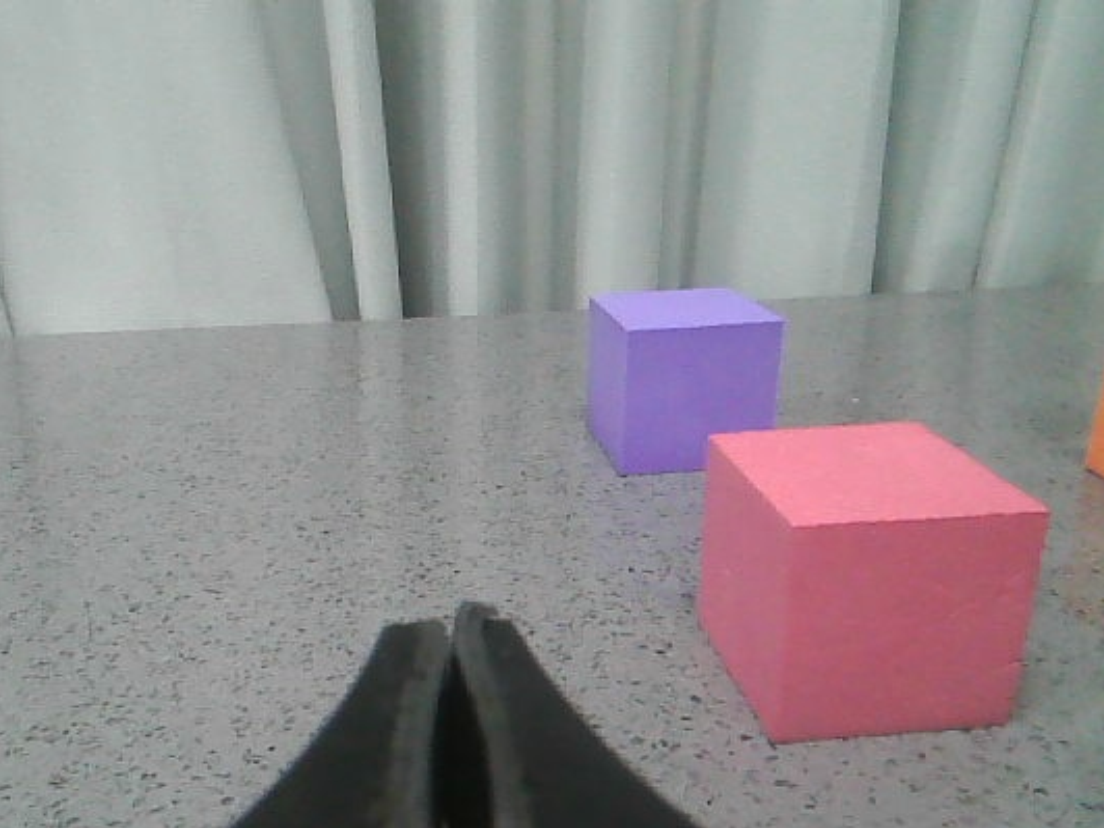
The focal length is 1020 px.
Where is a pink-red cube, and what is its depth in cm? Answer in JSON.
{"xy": [870, 559], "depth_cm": 23.1}
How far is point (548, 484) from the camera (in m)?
0.40
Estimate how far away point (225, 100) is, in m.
0.60
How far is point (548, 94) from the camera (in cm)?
64.3
